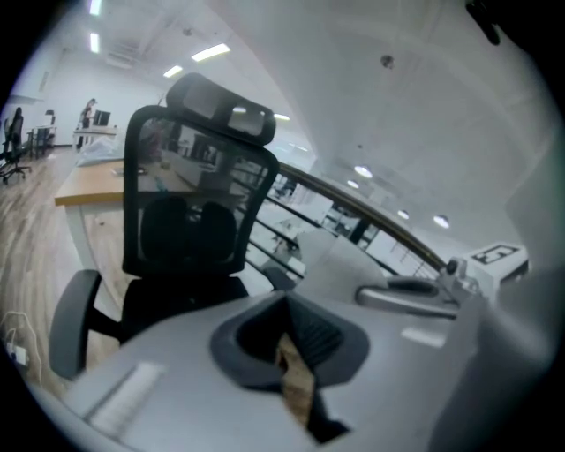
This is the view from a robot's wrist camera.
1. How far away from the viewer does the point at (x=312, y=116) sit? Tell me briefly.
Somewhere near 2.23 m.
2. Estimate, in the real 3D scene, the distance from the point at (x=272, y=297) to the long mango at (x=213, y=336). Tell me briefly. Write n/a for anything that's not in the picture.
n/a
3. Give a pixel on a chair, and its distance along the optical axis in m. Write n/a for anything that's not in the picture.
(x=190, y=203), 0.35 m
